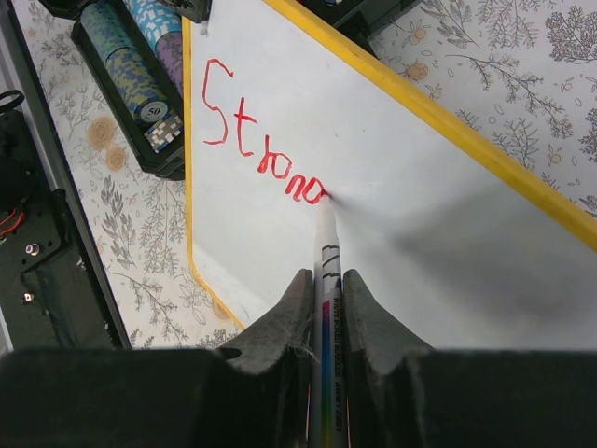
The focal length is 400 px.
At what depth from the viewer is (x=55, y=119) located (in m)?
0.514

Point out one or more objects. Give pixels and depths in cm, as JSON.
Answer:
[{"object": "white marker", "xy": [327, 280], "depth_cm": 14.1}]

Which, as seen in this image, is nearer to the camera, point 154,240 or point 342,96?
point 342,96

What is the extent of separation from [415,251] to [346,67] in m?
0.077

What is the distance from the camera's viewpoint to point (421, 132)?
0.446ft

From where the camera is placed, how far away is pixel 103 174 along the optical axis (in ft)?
1.561

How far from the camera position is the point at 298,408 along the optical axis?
0.078 m

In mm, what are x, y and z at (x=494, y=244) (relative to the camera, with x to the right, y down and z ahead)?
(69, 7, 135)

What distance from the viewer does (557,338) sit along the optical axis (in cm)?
13.4

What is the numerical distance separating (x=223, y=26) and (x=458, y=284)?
0.153 m

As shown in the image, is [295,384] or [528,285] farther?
[528,285]

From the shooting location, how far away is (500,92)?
344mm

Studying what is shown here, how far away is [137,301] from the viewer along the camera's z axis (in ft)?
1.428

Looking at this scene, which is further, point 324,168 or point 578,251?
point 324,168

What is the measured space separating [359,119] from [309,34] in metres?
0.037

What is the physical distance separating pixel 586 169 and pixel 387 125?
0.265 meters

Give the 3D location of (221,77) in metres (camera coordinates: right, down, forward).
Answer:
(-0.038, -0.074, 0.207)

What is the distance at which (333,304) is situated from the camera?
130 mm
